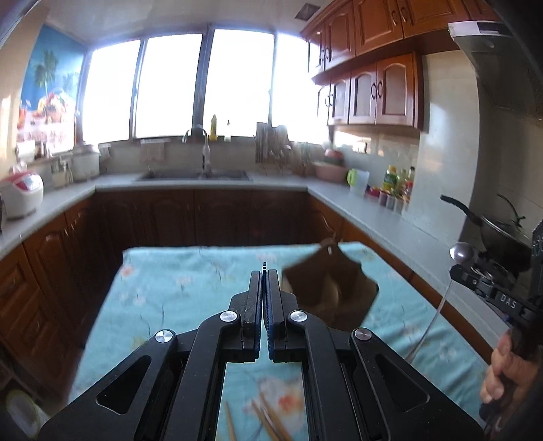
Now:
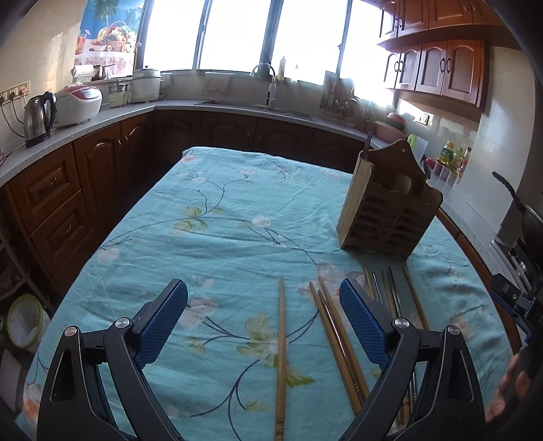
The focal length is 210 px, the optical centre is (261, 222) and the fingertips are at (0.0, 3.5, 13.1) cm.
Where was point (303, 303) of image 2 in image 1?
[248, 420]
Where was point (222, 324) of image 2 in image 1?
out of view
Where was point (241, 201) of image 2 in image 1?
[180, 323]
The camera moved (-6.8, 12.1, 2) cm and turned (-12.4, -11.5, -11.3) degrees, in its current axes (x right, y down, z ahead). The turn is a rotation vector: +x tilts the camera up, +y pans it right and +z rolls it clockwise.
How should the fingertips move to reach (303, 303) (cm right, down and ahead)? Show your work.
In image 1: (248, 420)
Lens distortion: too large to triangulate
Depth ≈ 22.0 cm
Right of the camera ≈ 4.8 cm
Down from the camera ≈ 9.0 cm
Offset = (right, down, depth) - fingertips = (4.8, 9.0, 22.0) - (0.0, 3.5, 13.1) = (4.8, 5.5, 8.9) cm
Between the fingers? no
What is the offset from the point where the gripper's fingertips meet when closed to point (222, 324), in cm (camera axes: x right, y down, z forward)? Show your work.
In image 1: out of view, so can't triangulate
Depth ≈ 18.5 cm
Right of the camera ≈ -3.8 cm
Down from the camera ≈ 9.9 cm
Offset = (right, down, depth) - fingertips = (-3.8, 9.9, 18.5) - (0.0, 3.5, 13.1) = (-3.8, 6.4, 5.4) cm
Between the fingers? no
